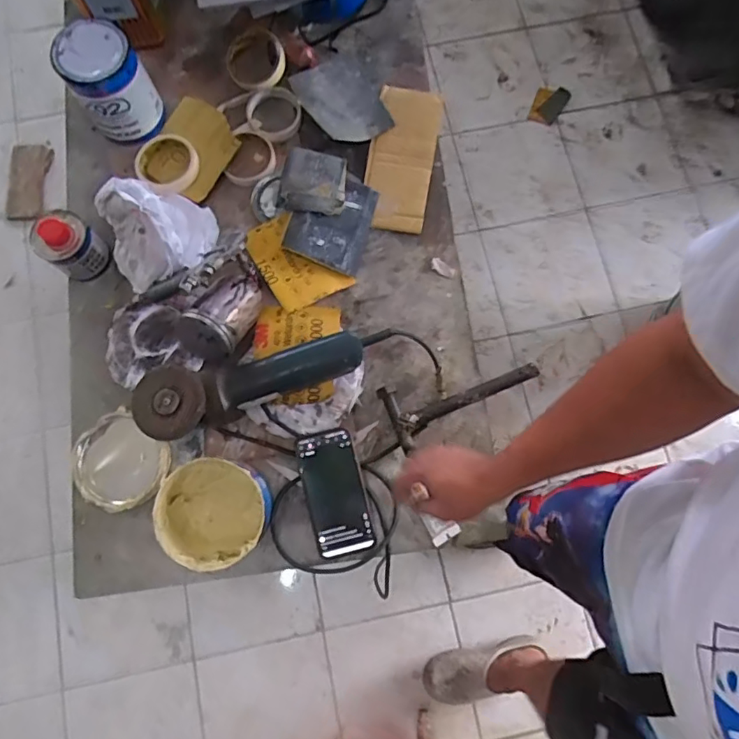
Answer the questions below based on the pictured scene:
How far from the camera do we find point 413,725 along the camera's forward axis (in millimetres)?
1175

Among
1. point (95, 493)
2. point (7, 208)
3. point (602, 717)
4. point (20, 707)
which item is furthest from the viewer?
point (7, 208)

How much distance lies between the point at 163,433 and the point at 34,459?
0.87m

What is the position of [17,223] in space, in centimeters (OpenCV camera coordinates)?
(-93.5, -38.8, 143.3)

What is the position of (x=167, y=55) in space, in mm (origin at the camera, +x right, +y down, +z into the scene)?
(-318, -493, 848)

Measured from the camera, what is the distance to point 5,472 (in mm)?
1305

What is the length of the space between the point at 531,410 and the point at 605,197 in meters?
0.63

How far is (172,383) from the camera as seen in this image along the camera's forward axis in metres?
0.66

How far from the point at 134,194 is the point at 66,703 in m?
1.15

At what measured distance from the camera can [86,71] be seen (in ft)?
2.29

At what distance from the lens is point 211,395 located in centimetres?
67.5

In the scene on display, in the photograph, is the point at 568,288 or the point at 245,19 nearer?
the point at 245,19

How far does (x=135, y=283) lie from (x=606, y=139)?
1.35 meters

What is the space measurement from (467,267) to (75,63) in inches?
38.56

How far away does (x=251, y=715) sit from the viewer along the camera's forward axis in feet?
3.95

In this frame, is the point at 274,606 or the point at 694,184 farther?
the point at 694,184

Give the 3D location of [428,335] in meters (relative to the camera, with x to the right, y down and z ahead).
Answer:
(0.084, -0.048, 0.773)

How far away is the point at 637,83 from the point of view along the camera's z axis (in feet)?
5.11

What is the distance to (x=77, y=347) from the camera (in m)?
0.74

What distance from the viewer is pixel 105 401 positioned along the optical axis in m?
0.74

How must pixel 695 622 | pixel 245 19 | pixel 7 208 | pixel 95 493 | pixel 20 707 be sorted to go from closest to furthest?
1. pixel 695 622
2. pixel 95 493
3. pixel 245 19
4. pixel 20 707
5. pixel 7 208

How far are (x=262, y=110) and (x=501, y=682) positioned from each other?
117.3 centimetres

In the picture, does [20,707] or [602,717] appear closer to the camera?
[602,717]
